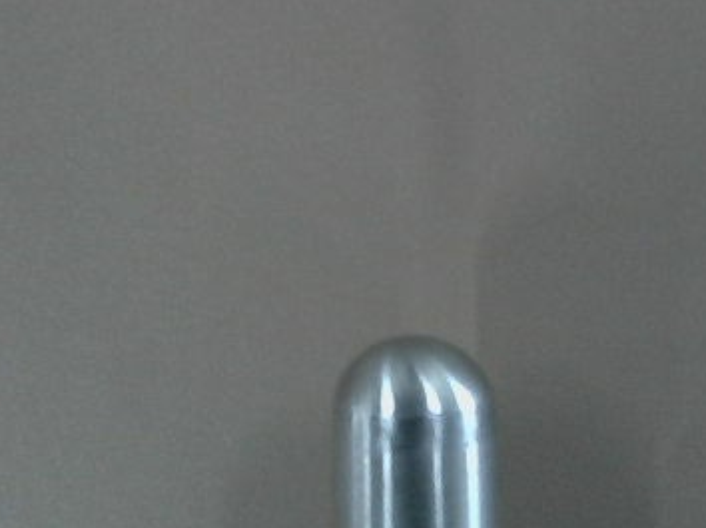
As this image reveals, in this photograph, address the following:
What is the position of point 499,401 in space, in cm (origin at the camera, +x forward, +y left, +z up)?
(17.7, -2.8, -2.6)

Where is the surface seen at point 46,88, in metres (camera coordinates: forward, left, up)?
(0.173, 0.058, 0.033)

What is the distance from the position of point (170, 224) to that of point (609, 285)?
0.083 meters

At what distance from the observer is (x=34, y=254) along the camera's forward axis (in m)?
0.179

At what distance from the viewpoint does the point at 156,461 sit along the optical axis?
0.183 metres

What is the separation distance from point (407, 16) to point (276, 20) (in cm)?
2.4

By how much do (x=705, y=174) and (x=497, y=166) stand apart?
0.123 feet

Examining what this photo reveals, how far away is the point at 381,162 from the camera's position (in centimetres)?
17.1

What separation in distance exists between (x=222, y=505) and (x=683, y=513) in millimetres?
87

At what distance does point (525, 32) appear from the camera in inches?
6.53

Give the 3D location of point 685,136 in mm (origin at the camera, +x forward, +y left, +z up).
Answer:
(167, -60, 23)

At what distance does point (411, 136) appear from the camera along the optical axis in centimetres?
17.0

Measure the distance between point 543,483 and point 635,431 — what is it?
0.065ft

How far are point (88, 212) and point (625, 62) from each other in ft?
0.340

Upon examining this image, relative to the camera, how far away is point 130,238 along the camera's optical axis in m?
0.176

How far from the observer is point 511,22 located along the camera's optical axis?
0.166 meters

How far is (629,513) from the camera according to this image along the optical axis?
17.9 centimetres

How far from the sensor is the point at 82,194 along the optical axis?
176 millimetres
